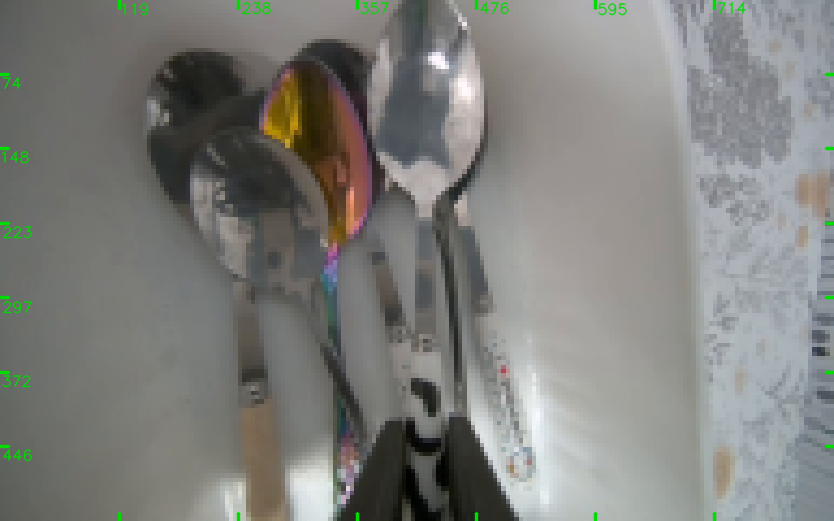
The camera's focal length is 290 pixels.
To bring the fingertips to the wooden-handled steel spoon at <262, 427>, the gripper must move 0.05 metres to the left, 0.00 metres down and 0.00 metres forward.
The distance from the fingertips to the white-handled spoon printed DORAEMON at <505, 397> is 0.05 metres.
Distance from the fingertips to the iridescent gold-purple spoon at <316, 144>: 0.09 metres.
